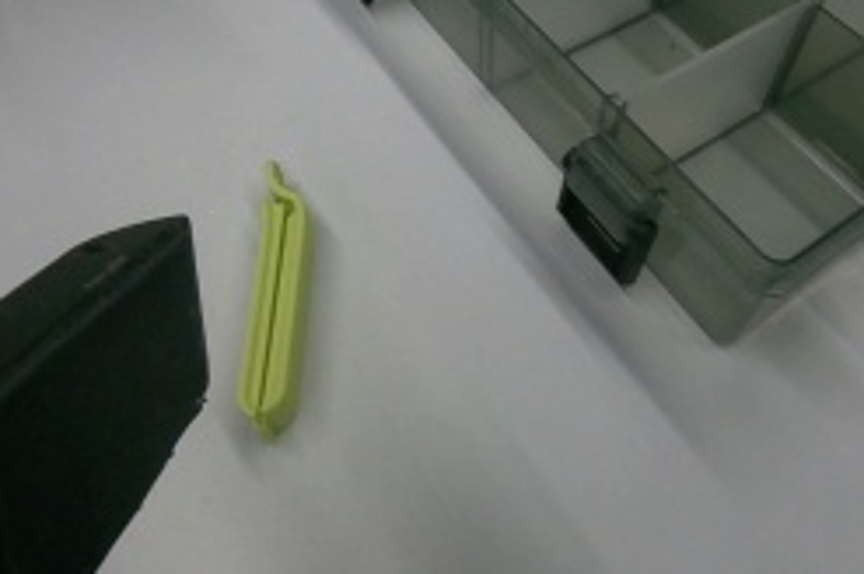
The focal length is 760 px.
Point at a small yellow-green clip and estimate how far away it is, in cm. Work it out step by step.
Location: (278, 299)
Opposite edges: (262, 435), (293, 189)
Span in pixels = sqrt((293 - 262)^2 + (435 - 189)^2) = 248 px
True span: about 5.7 cm
Depth = focal length * true span / span in pixels = 760 * 5.7 / 248 = 17.5 cm
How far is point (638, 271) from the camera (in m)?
0.175
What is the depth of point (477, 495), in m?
0.157
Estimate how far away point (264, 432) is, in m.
0.162
